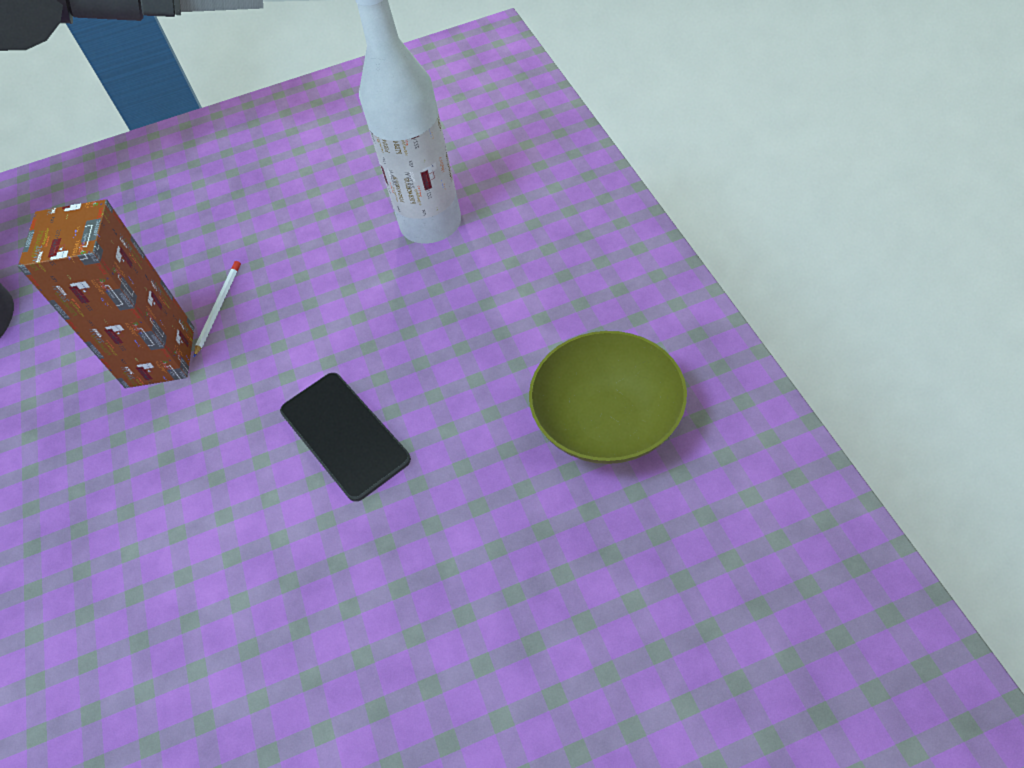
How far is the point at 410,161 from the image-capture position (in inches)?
34.22

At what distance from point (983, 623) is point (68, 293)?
1559mm

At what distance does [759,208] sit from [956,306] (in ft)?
1.76

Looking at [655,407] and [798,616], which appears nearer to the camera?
[798,616]

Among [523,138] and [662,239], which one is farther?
[523,138]

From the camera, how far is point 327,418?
2.721ft

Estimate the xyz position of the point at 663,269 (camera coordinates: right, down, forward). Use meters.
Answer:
(0.167, -0.127, 0.904)

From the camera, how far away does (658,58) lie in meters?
2.58

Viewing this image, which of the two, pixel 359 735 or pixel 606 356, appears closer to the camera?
pixel 359 735

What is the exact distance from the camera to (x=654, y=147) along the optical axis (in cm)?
233.8

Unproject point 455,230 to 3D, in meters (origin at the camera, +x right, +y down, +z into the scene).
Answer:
(-0.067, -0.183, 0.975)

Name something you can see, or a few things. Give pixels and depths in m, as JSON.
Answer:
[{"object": "box", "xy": [108, 292], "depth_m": 0.774}, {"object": "bowl", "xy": [607, 396], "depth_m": 0.811}]

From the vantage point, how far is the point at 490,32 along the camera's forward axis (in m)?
1.21

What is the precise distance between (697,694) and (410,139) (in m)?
0.59

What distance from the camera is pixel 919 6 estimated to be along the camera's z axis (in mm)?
2576

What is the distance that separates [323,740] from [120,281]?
1.500ft

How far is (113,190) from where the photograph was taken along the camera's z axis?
109.4 centimetres

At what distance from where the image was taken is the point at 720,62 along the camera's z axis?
99.51 inches
